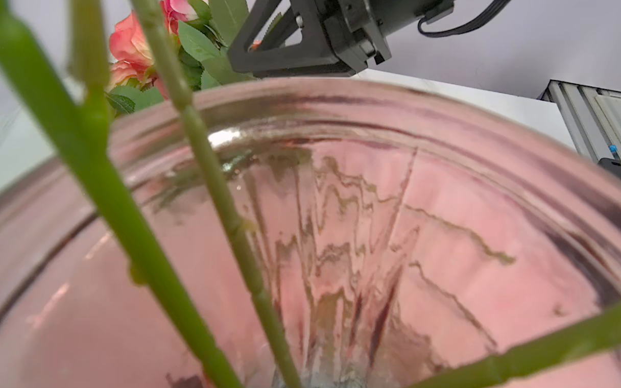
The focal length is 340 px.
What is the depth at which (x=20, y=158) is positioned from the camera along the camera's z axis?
0.38 m

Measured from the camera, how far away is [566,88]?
56.0cm

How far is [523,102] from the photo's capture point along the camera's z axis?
1.729 feet

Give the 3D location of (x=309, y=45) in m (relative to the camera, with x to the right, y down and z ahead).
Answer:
(0.000, -0.094, 0.232)

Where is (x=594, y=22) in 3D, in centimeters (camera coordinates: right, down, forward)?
(43.7, -24.6, 50.1)

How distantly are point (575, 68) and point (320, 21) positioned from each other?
21.83 inches

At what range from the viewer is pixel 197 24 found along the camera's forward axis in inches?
15.49

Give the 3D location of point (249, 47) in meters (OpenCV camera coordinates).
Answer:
(-0.043, -0.101, 0.255)

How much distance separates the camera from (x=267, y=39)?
0.839ft

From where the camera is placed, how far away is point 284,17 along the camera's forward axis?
0.25 m

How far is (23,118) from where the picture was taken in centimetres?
43.1

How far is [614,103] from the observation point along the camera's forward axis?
528mm

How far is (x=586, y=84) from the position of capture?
22.03 inches
